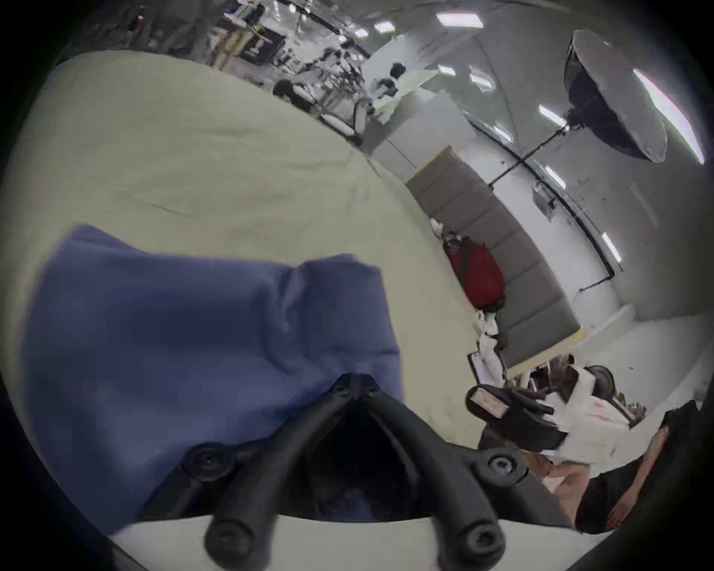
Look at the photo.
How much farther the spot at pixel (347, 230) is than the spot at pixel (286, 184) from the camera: 5 cm.
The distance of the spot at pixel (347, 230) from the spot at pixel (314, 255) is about 11 cm.
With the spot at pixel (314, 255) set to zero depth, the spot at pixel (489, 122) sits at 511 cm.
